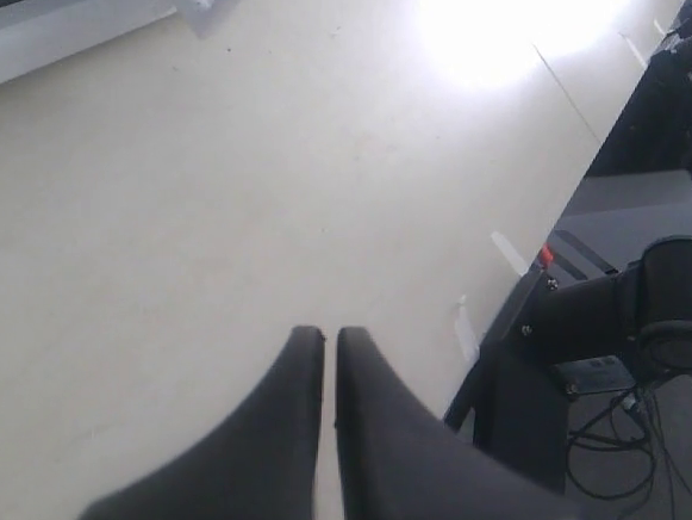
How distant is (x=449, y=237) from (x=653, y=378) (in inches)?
8.22

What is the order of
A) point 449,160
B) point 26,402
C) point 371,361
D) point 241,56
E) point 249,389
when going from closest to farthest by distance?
point 371,361 < point 26,402 < point 249,389 < point 241,56 < point 449,160

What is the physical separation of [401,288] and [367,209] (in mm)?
75

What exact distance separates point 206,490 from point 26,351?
313 millimetres

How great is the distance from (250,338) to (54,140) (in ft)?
0.590

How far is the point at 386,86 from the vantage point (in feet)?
1.896

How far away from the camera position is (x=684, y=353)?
46.2cm

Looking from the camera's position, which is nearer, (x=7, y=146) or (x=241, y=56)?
(x=7, y=146)

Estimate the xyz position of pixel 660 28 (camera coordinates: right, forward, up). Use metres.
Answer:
(0.578, 1.075, 0.426)

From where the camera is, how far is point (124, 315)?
0.365 metres

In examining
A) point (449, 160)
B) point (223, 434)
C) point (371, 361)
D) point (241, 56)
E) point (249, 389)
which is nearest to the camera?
point (223, 434)

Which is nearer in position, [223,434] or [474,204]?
[223,434]

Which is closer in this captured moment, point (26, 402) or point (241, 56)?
point (26, 402)

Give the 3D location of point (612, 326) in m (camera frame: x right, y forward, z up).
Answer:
(0.224, 0.498, -0.055)

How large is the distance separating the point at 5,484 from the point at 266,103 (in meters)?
0.320

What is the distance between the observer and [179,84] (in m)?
0.439

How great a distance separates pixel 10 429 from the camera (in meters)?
0.313

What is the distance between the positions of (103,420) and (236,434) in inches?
11.75

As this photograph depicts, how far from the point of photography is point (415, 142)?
0.577 m

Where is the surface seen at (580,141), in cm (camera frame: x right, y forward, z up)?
(30.7, 76.8, 15.6)

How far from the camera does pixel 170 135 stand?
422 millimetres

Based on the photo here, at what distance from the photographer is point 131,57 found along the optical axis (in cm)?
42.3

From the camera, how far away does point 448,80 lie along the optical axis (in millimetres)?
640
